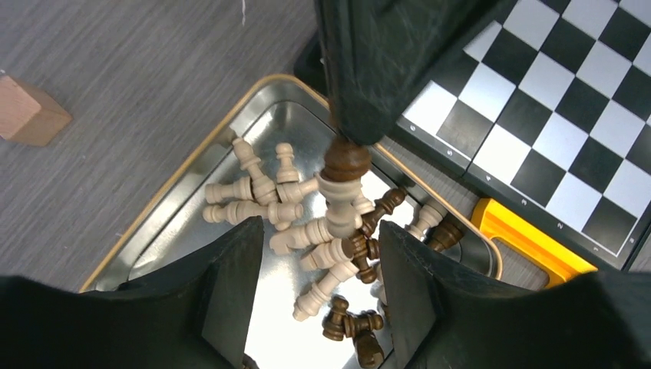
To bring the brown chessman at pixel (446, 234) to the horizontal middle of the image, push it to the left.
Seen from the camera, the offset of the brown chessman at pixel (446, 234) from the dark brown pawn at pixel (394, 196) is 0.035 m to the right, 0.026 m down and 0.003 m back.
